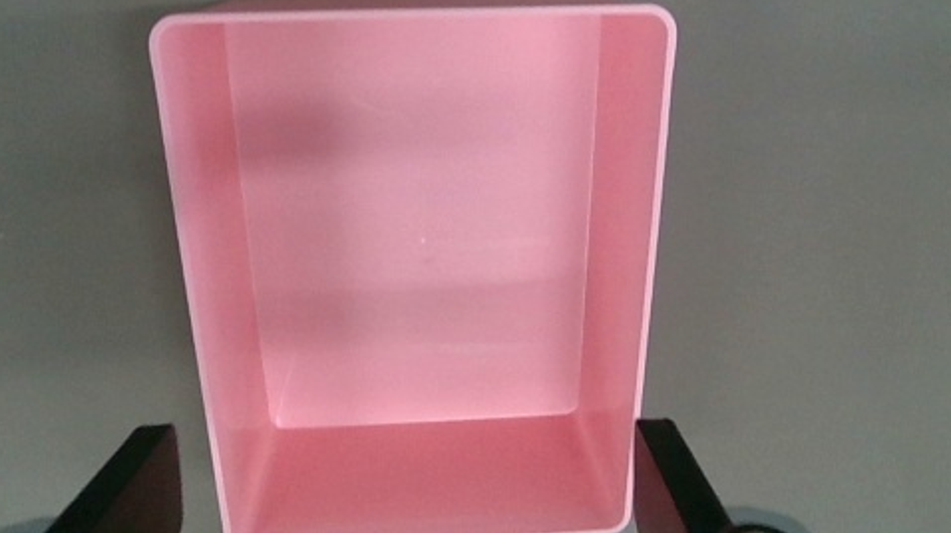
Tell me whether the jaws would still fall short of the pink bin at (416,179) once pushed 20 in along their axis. No.
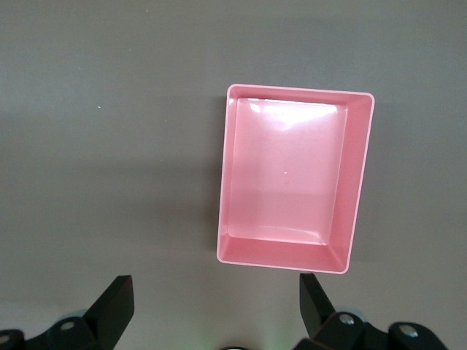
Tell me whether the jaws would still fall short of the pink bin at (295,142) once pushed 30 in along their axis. No.
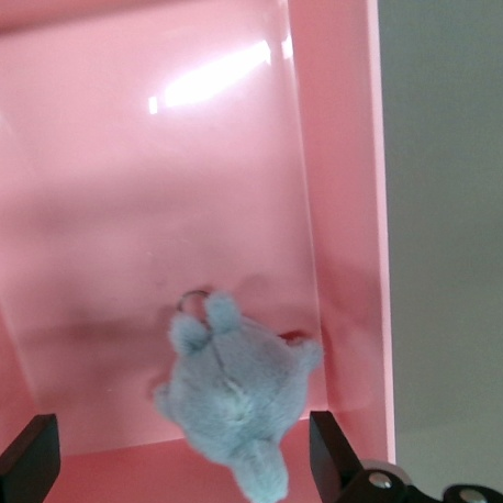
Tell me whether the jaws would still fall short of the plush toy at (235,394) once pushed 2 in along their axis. Yes.
